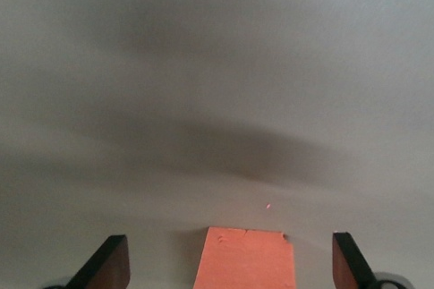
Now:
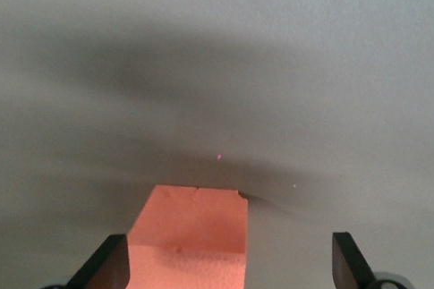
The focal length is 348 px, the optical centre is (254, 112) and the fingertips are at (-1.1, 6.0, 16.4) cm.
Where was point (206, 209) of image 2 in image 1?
[256, 257]
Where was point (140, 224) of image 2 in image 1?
[201, 275]
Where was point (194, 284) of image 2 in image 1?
out of view
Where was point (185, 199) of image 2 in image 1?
[237, 245]
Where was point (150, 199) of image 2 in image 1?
[206, 245]
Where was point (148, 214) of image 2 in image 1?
[207, 263]
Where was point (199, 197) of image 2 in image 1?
[249, 241]
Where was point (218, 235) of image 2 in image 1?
[271, 287]
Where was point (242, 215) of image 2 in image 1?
[290, 262]
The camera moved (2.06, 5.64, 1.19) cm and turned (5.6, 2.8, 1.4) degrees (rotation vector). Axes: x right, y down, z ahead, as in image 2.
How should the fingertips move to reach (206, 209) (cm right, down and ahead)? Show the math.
Same point in image 1: (256, 257)
Lens distortion: small
With the camera's turn undone = (256, 257) rotated by (-5.6, -2.8, -1.4) degrees = (243, 299)
Disparity in y = 299 - 209 = 90 px
Pixels from centre = 299 - 112 = 187 px
Depth = (focal length * move down - pixels from centre * move ahead) / disparity = (348 * 5.64 - 187 * 1.19) / 90 = (1962.72 - 222.53) / 90 = 1740.19 / 90 = 19.3 cm
Right of the camera = (x - centre x) * depth / focal length = (206 - 254) * 19.3 / 348 = -2.7 cm
Down from the camera = (y - centre y) * depth / focal length = (209 - 112) * 19.3 / 348 = 5.4 cm
From the fingertips = (right, down, depth) - fingertips = (-2.7, 5.4, 19.3) - (-1.1, 6.0, 16.4) = (-1.6, -0.6, 2.9) cm
Would the fingertips close on that exact spot? no
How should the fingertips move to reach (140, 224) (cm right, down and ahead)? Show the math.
Same point in image 1: (201, 275)
Lens distortion: small
With the camera's turn undone = (201, 275) rotated by (-5.6, -2.8, -1.4) degrees = (185, 322)
Disparity in y = 322 - 224 = 98 px
Pixels from centre = 322 - 112 = 210 px
Depth = (focal length * move down - pixels from centre * move ahead) / disparity = (348 * 5.64 - 210 * 1.19) / 98 = (1962.72 - 249.9) / 98 = 1712.82 / 98 = 17.5 cm
Right of the camera = (x - centre x) * depth / focal length = (140 - 254) * 17.5 / 348 = -5.7 cm
Down from the camera = (y - centre y) * depth / focal length = (224 - 112) * 17.5 / 348 = 5.6 cm
From the fingertips = (right, down, depth) - fingertips = (-5.7, 5.6, 17.5) - (-1.1, 6.0, 16.4) = (-4.6, -0.4, 1.1) cm
Would the fingertips close on that exact spot? maybe
